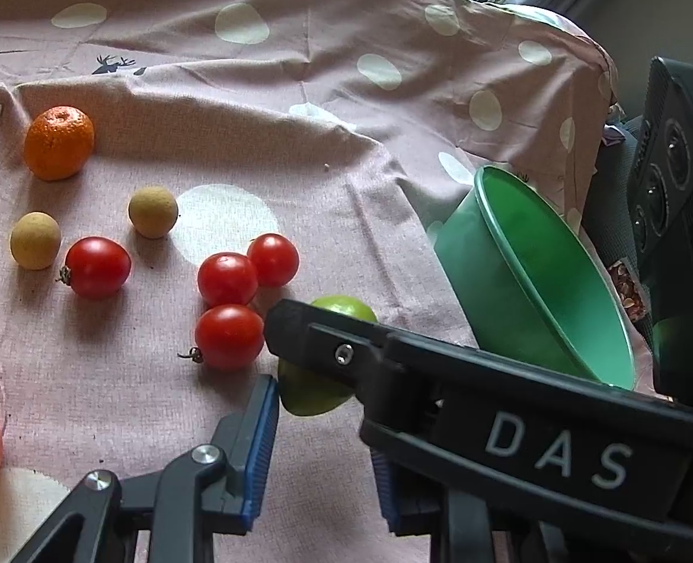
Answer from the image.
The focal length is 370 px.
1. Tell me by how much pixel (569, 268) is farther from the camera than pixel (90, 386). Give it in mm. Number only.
202
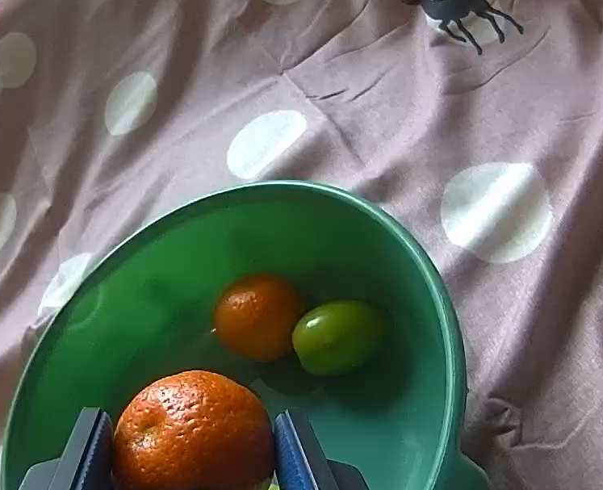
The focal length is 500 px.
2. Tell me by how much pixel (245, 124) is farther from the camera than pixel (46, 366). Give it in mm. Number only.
173
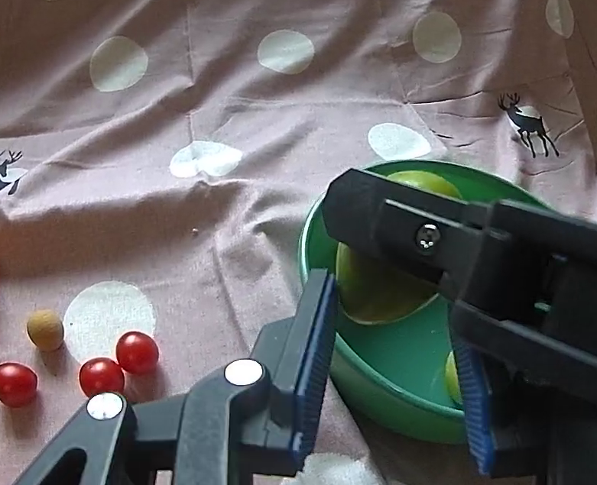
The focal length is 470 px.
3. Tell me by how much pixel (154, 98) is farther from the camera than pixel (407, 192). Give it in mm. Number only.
350
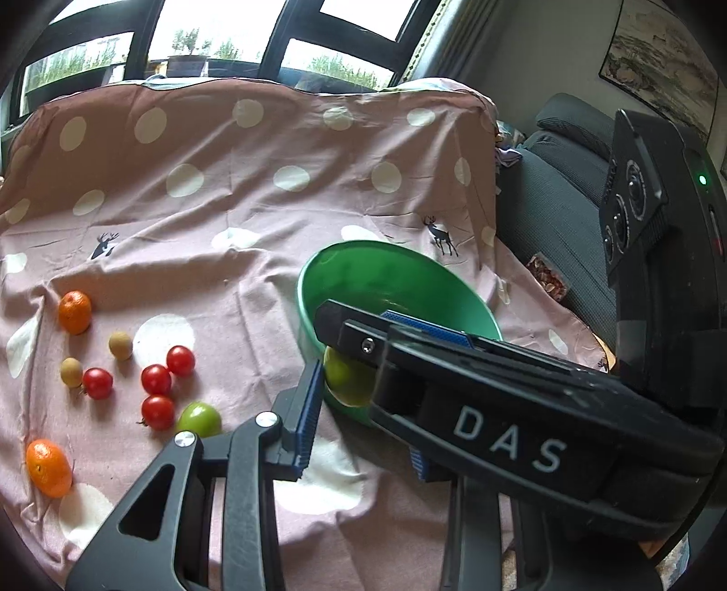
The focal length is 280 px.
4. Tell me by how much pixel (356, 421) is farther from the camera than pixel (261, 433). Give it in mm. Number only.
161
